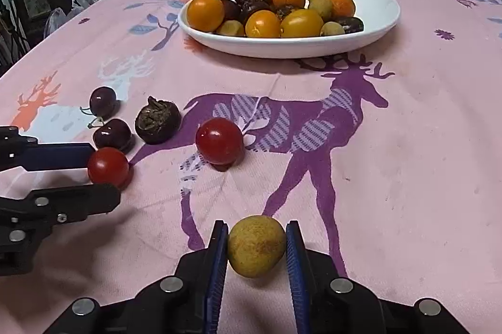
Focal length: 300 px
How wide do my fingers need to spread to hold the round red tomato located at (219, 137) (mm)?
I'd put it at 32 millimeters.
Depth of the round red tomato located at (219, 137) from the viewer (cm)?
The round red tomato located at (219, 137) sits about 17.7 centimeters away.
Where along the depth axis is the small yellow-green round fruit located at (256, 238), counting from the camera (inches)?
It's about 4.2 inches away.
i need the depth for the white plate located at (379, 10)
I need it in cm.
It's roughly 29.5 centimeters from the lens.
